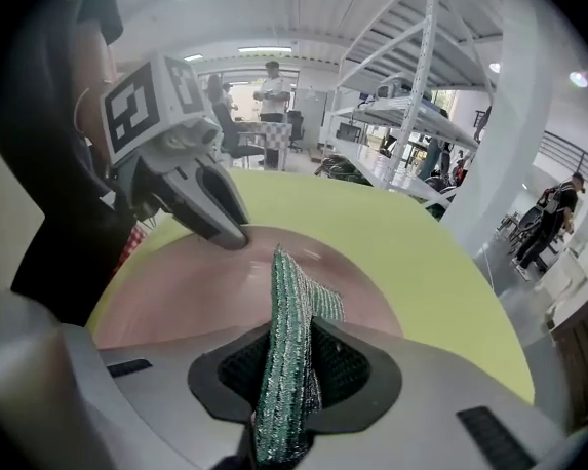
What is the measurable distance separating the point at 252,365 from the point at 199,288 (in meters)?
0.104

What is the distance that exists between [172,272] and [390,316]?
0.215 metres

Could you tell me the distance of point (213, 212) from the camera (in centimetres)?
12.4

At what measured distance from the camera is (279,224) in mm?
253

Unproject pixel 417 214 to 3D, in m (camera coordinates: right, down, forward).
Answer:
(0.323, -0.057, 0.342)

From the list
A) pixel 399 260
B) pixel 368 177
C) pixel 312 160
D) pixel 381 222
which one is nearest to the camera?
pixel 399 260

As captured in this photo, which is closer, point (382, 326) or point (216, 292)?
point (382, 326)

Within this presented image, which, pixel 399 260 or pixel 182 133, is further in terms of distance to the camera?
pixel 399 260

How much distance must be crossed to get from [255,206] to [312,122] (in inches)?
208.39

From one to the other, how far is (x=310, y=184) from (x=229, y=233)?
0.311 m

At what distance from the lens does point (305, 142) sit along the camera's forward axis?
14.748ft

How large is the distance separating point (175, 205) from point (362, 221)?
0.954 feet

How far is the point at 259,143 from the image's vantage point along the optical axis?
183.3 centimetres

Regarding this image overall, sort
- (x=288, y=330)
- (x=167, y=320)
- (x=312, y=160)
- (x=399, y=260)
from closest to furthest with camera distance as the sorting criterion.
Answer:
(x=288, y=330) → (x=167, y=320) → (x=399, y=260) → (x=312, y=160)

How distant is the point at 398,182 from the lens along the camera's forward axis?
2.470 feet

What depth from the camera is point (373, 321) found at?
12.0 cm

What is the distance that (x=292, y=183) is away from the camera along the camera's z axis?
394 mm

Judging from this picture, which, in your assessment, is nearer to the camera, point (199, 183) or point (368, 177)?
point (199, 183)

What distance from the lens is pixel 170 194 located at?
0.099 m

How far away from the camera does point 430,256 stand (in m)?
0.224

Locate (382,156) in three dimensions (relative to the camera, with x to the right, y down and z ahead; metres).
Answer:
(0.933, -0.848, 1.428)

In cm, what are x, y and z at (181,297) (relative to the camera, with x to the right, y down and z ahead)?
(-11.2, 6.0, 12.7)
